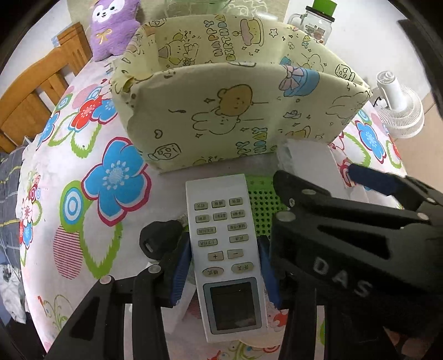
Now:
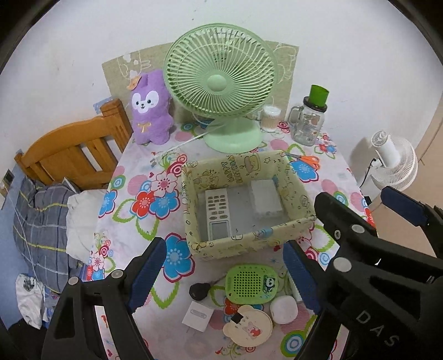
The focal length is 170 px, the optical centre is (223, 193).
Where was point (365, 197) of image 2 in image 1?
hidden
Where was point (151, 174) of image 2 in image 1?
[104, 80]
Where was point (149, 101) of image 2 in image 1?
[112, 8]
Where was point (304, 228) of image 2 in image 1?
[354, 108]
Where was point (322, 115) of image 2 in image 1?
[328, 27]
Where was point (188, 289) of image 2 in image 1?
[138, 236]
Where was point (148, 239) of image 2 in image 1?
[82, 157]
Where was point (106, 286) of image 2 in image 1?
on the gripper
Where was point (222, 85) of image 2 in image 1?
out of view
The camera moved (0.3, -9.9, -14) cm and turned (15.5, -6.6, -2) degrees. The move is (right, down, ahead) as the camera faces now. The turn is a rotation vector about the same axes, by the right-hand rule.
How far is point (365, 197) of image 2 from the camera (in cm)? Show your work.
Same point in image 1: hidden, so can't triangulate
Estimated depth ≈ 111.3 cm
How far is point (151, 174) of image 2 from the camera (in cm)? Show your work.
Same point in image 1: (104, 80)
Lens distortion: too large to triangulate
Estimated depth ≈ 41.2 cm
